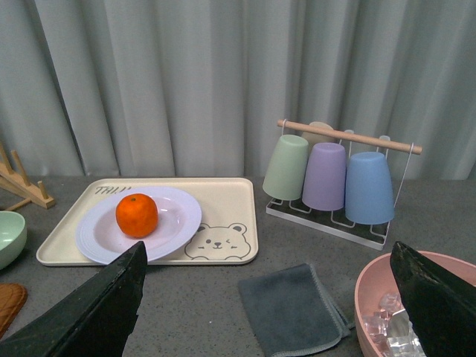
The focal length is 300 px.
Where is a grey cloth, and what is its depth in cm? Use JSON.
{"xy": [290, 309], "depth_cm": 41.1}
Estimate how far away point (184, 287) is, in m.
0.46
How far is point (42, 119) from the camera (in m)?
0.68
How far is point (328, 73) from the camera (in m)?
0.64
